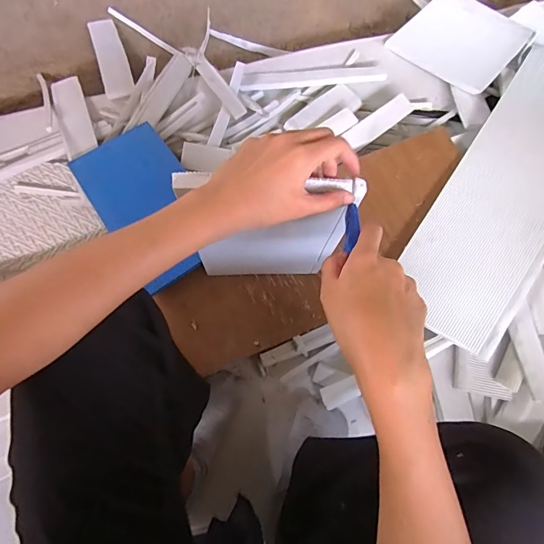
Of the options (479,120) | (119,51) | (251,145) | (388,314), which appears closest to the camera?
(388,314)

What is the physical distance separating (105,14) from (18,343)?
912 millimetres

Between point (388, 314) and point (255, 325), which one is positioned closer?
point (388, 314)

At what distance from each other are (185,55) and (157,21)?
21.6 centimetres

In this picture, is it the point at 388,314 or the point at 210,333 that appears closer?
the point at 388,314

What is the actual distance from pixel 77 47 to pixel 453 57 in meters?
0.774

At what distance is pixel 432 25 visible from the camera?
780 mm

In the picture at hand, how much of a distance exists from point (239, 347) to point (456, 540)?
15.55 inches

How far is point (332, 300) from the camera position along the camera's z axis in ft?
0.957

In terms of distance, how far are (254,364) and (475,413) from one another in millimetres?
331

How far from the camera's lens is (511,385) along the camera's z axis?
1.867 ft

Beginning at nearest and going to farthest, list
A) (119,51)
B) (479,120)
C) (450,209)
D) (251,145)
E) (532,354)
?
(251,145) < (532,354) < (450,209) < (479,120) < (119,51)

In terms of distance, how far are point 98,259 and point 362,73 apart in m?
0.674

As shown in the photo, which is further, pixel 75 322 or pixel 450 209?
pixel 450 209

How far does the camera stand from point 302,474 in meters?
0.515

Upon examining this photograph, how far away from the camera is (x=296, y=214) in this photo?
33.0cm

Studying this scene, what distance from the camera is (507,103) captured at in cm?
69.2

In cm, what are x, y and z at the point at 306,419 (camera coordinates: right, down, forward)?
(5.1, 21.5, 61.6)

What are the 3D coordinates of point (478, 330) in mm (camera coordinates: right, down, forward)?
(282, 79, 562)

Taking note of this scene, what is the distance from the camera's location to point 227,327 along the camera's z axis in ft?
2.003

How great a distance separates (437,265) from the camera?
0.601m

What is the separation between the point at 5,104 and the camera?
84.2 centimetres

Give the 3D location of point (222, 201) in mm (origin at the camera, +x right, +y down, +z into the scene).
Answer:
(-38, -54, 311)
